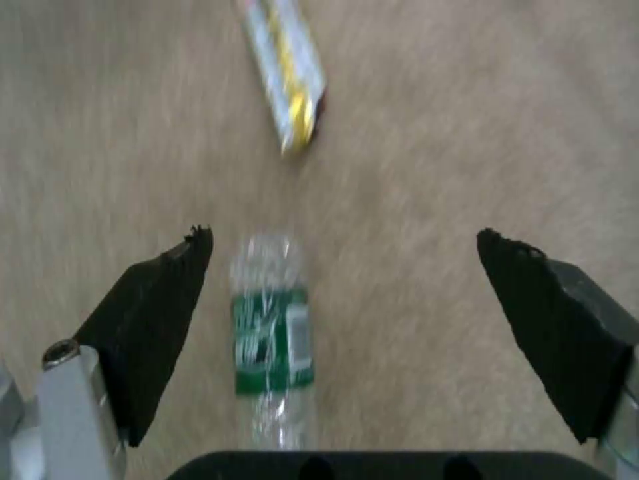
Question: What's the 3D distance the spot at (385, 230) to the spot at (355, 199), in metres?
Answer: It comes to 0.040 m.

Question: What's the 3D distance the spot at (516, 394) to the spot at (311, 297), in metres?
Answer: It comes to 0.220 m.

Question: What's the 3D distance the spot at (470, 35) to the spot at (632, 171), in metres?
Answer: It comes to 0.260 m.

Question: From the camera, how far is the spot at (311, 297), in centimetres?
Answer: About 30.8 cm.

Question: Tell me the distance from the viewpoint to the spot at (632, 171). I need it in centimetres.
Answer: Somewhere near 43.9 cm.

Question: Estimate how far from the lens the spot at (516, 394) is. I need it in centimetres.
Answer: Around 32.3 cm.

